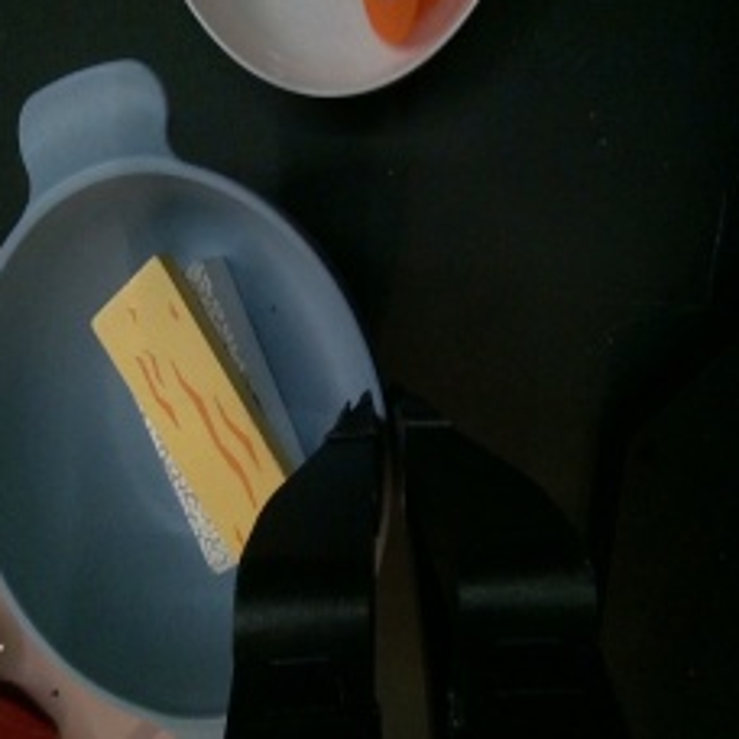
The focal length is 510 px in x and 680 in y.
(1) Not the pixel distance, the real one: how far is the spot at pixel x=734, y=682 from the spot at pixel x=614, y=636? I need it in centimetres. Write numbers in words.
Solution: four centimetres
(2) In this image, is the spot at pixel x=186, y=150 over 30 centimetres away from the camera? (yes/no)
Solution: no
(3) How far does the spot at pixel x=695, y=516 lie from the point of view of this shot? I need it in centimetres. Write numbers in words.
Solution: seventeen centimetres
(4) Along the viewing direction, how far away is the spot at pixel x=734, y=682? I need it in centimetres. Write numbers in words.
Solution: eighteen centimetres
